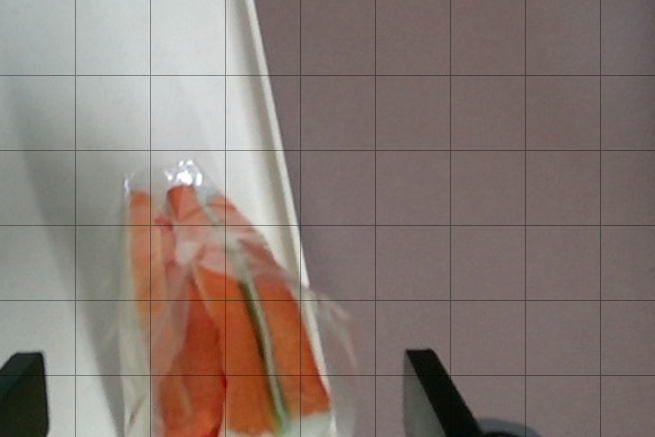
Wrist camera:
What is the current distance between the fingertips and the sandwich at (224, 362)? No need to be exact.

around 7 millimetres

